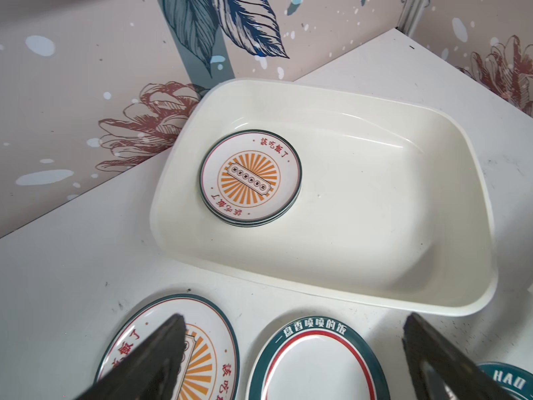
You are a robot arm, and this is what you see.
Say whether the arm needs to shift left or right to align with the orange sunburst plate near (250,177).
left
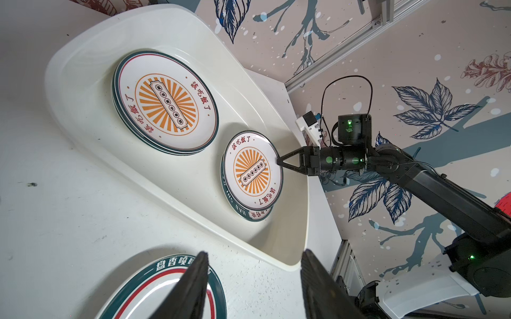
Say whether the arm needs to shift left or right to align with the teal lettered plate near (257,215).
right
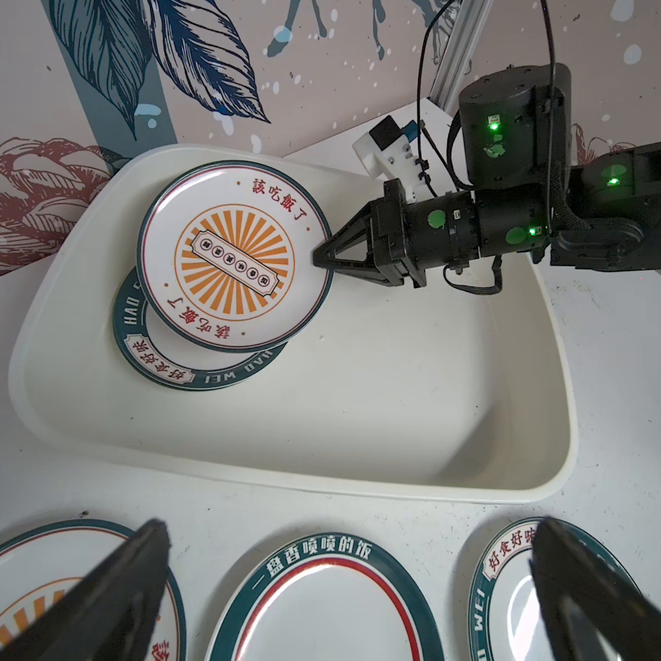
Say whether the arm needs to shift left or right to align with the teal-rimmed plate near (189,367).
left
